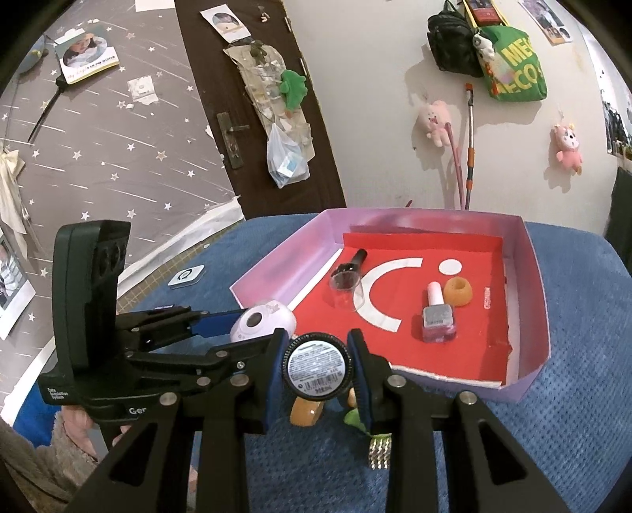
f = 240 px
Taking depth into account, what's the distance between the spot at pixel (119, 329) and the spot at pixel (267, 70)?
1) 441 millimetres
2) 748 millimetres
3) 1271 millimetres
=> 3)
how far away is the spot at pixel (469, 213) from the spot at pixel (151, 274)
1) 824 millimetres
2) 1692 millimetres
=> 1)
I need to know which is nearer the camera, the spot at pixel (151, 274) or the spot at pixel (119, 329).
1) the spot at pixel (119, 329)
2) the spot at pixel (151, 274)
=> 1)
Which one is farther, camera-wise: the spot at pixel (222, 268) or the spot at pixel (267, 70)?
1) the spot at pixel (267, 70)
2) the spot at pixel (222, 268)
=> 1)
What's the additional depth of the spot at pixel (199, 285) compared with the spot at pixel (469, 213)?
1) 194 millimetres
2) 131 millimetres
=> 1)
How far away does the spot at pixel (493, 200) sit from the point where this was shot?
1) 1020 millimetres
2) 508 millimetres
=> 1)
